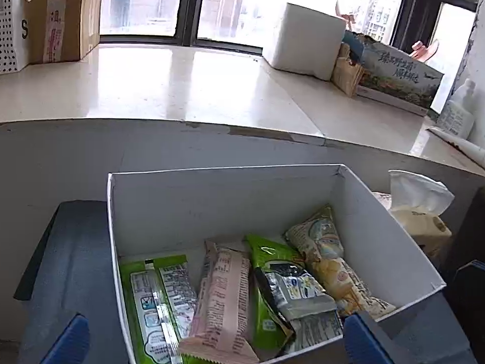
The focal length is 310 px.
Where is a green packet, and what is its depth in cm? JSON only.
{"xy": [159, 292], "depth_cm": 30.2}
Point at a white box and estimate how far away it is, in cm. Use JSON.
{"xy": [159, 213], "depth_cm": 32.6}
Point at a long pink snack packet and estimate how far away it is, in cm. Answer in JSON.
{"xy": [217, 340], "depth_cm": 24.1}
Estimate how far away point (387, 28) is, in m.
0.78
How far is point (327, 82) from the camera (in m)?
0.70
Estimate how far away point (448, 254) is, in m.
0.67
